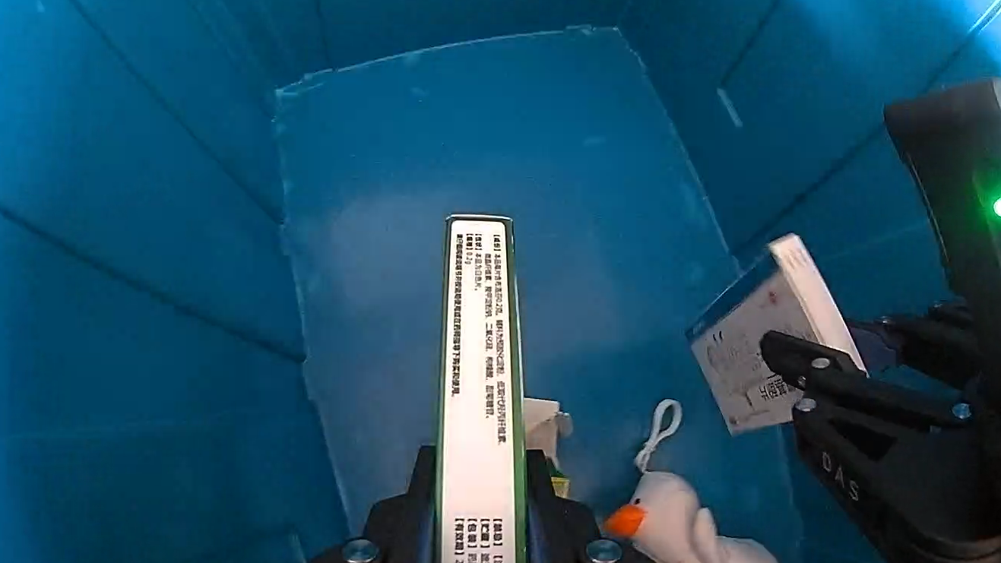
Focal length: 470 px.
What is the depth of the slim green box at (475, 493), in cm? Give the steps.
Real size ≈ 2.0 cm
Endpoints: (436, 493), (524, 493)
Size in pixels = 524 − 436 = 88 px
Distance from the camera = focal length × real size / size in pixels = 470 × 2.0 / 88 = 10.7 cm
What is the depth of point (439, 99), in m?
0.316
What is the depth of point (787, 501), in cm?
27.5
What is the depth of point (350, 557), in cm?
7.8
